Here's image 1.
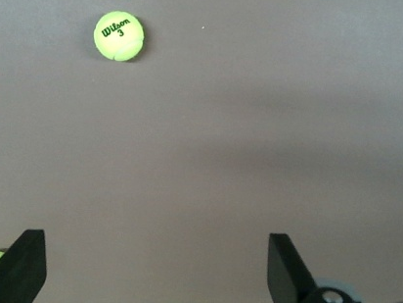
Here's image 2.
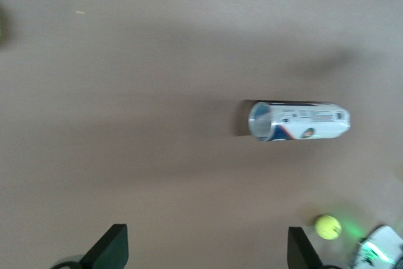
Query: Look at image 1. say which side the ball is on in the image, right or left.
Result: left
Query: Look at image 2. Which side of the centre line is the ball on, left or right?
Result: right
